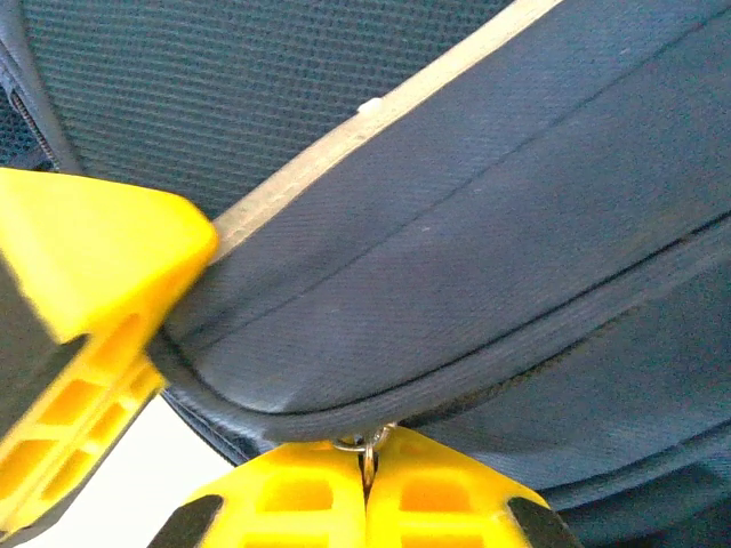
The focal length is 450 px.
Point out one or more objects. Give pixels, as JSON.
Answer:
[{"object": "small metal zip ring", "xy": [369, 443]}]

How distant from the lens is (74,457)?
3.27 inches

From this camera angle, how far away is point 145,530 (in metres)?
0.21

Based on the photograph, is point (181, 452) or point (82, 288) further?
point (181, 452)

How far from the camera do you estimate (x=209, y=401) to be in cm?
8.0

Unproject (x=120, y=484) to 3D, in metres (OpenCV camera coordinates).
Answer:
(-0.115, 0.097, 0.210)

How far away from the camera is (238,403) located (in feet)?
0.26

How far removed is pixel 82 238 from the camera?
71 mm

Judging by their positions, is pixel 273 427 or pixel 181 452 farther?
pixel 181 452

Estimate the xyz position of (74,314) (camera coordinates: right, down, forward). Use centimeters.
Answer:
(-4.2, 0.5, 6.4)

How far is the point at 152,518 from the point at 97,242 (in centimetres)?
18.9

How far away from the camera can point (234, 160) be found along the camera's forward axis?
0.08 m

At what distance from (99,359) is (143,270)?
15mm

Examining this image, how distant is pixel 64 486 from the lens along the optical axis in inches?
3.27

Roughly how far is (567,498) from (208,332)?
9.5cm

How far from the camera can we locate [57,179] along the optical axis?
0.07 meters

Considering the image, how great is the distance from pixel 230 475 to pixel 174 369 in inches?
0.95
